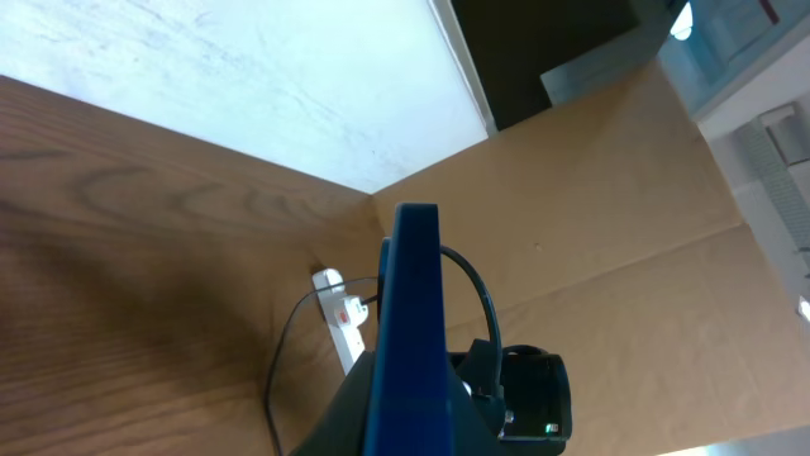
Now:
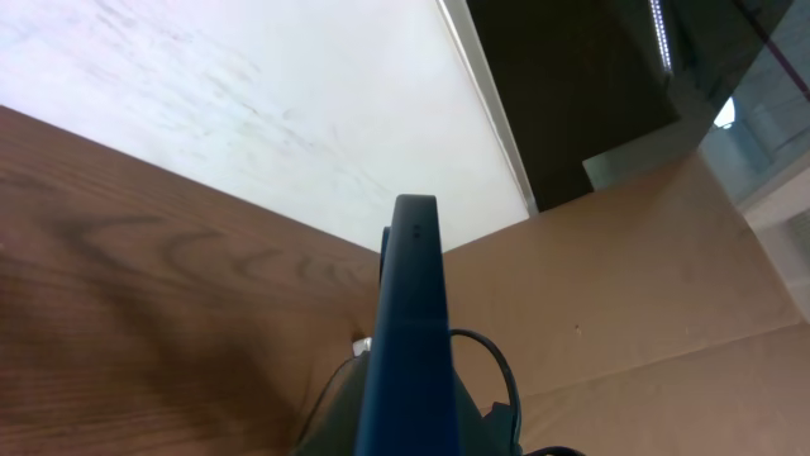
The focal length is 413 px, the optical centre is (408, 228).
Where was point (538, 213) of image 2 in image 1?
[497, 132]
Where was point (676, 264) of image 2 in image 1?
[631, 176]
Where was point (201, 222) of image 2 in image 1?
[120, 155]
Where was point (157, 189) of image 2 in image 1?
[55, 118]
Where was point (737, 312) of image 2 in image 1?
[686, 219]
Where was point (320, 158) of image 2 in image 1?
[251, 76]
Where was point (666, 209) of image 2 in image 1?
[623, 121]
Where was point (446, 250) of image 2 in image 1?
[407, 175]
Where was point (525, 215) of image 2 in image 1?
[484, 135]
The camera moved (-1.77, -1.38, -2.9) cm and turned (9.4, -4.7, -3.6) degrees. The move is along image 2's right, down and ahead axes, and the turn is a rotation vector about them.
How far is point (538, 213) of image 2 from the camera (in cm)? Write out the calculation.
In image 1: (497, 132)
Lens distortion: small
Corrected for the turn = (497, 132) rotated by (-9.4, 4.7, 3.6) degrees = (534, 207)
Disparity in y = 207 - 213 = -6 px, too small to triangulate
Depth by eye ~ 105.8 cm
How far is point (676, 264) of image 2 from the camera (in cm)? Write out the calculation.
In image 1: (631, 176)
Lens distortion: small
Corrected for the turn = (631, 176) rotated by (-9.4, 4.7, 3.6) degrees = (677, 259)
Disparity in y = 259 - 264 = -5 px, too small to triangulate
Depth by eye ~ 89.8 cm
